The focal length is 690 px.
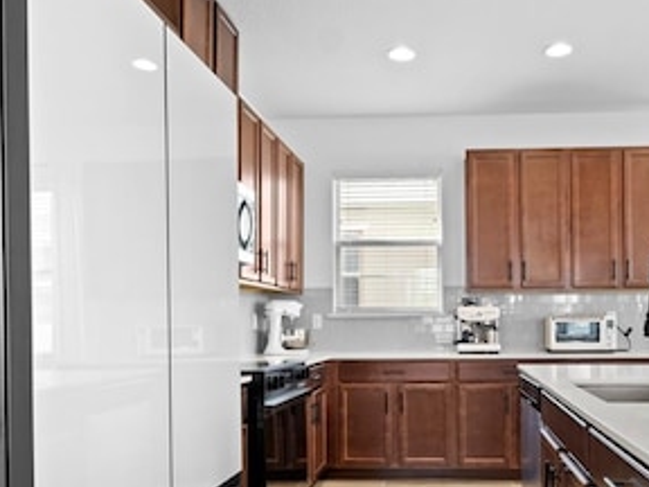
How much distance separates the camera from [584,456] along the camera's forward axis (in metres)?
1.80

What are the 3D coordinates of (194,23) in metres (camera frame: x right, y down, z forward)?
(-0.56, -0.98, 3.39)

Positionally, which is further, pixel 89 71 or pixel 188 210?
pixel 188 210

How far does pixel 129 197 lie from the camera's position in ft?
4.44

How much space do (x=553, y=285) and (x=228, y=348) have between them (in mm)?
3587

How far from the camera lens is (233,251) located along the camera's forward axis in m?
1.95

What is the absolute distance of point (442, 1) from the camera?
3.53 m

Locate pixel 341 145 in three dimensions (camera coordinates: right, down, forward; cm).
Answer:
(17, -76, 566)

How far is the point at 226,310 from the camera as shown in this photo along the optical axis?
185 cm

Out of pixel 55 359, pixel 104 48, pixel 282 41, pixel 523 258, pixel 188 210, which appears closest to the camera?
pixel 55 359

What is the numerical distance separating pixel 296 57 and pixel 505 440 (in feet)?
9.25

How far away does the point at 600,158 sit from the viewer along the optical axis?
486 cm

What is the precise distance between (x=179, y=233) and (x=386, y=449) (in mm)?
3496

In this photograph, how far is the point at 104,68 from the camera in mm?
1284

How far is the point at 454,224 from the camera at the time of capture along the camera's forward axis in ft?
17.6

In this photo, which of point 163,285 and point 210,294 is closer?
point 163,285

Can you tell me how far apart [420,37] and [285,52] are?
2.70 ft

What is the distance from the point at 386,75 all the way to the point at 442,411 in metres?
2.28

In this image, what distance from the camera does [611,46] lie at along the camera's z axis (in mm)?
3992

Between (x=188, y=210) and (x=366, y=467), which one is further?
(x=366, y=467)

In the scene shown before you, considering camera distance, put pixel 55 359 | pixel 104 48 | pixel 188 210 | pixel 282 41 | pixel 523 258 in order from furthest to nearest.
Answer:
1. pixel 523 258
2. pixel 282 41
3. pixel 188 210
4. pixel 104 48
5. pixel 55 359

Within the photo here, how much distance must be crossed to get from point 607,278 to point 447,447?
1681mm

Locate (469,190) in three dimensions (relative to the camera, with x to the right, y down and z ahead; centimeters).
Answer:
(108, -38, 504)
